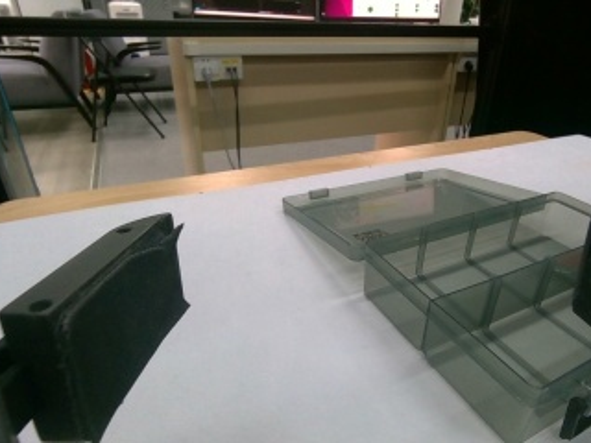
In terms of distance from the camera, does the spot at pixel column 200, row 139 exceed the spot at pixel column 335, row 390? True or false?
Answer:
True.
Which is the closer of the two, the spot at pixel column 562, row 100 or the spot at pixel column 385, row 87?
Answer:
The spot at pixel column 562, row 100.
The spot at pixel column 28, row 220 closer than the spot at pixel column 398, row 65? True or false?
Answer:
True.
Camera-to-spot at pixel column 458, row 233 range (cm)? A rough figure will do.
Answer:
29 centimeters.
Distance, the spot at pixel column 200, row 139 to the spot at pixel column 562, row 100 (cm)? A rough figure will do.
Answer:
123 centimeters.
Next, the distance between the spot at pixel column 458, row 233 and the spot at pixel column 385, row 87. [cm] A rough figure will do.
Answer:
148 centimeters.
